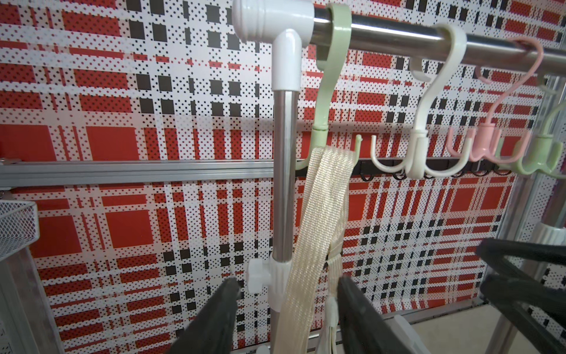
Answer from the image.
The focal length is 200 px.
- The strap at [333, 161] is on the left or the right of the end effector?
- Right
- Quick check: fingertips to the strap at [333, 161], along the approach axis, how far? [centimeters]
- 7.3 cm
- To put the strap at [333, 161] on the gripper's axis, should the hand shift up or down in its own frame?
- Up
